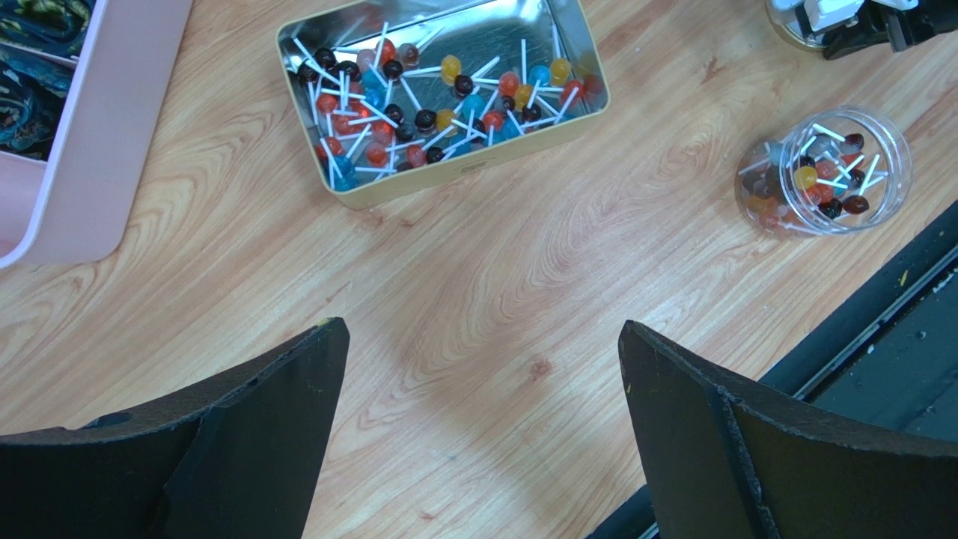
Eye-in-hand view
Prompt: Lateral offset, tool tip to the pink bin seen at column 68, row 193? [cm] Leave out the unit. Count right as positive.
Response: -23.3

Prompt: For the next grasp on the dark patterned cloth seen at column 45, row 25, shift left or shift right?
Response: left

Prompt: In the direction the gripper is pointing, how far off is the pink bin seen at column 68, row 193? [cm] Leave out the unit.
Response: 12.3

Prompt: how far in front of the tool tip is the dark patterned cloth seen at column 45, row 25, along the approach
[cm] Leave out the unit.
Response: 21.5

